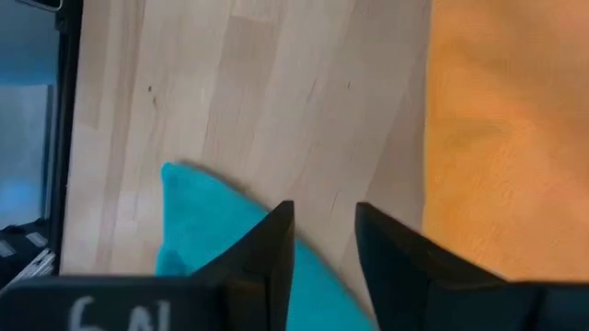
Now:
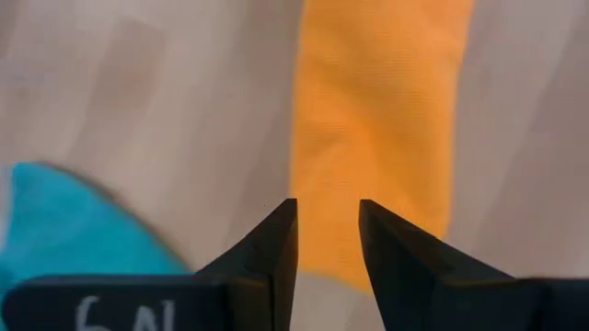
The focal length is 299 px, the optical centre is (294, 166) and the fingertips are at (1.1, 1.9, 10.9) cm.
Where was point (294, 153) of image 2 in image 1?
[427, 143]
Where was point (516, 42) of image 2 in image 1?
out of view
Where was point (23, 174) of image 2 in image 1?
[170, 172]
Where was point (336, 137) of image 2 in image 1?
[489, 124]
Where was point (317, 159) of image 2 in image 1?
[465, 150]
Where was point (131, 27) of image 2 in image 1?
[243, 22]
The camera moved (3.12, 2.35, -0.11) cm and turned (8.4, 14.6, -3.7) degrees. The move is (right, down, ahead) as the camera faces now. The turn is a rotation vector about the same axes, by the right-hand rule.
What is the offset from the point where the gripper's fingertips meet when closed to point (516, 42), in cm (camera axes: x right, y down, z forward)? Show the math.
Same point in image 1: out of view, so can't triangulate
Depth by eye ≈ 16.9 cm
Right of the camera ≈ 12.7 cm
Down from the camera ≈ -7.1 cm
From the fingertips = (right, down, depth) - fingertips = (12.7, -7.1, 16.9) - (1.1, 1.9, 10.9) = (11.6, -9.0, 6.0) cm
Would closing now pinch that exact spot? no
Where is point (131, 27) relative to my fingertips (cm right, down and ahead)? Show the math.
Same point in image 1: (243, 22)
Lens distortion: small
Corrected for the turn = (243, 22) rotated by (-8.4, -14.6, 3.7) degrees = (173, 59)
Disparity in x = 173 - 131 = 42 px
Pixels from centre = 173 - 294 = -121 px
Depth = (focal length * move right - pixels from centre * move ahead) / disparity = (299 * 3.12 - (-121) * (-0.11)) / 42 = (932.88 - 13.31) / 42 = 919.57 / 42 = 21.9 cm
Right of the camera ≈ -12.1 cm
Down from the camera ≈ -10.3 cm
From the fingertips = (right, down, depth) - fingertips = (-12.1, -10.3, 21.9) - (1.1, 1.9, 10.9) = (-13.2, -12.2, 11.0) cm
Would closing now pinch that exact spot? no
